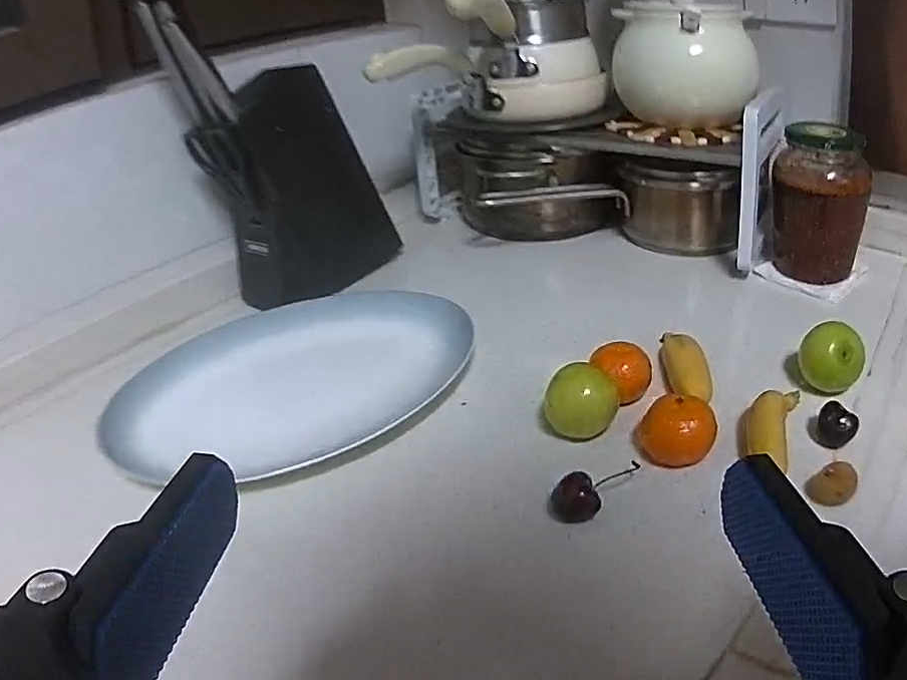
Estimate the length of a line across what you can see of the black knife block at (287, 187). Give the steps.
Actual size ≈ 13.9 cm
Opposite edges: (232, 214), (358, 154)
Size in pixels = √((358 - 232)² + (214 - 154)²) = 140 px
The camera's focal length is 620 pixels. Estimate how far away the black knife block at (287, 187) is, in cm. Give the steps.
Distance = focal length · actual size / size in pixels = 620 · 13.9 / 140 = 61.6 cm
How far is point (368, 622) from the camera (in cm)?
27.5
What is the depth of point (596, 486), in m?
0.349
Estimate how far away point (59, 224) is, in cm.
48.3
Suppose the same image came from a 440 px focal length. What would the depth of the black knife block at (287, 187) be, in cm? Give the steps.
Distance = focal length · actual size / size in pixels = 440 · 13.9 / 140 = 43.7 cm
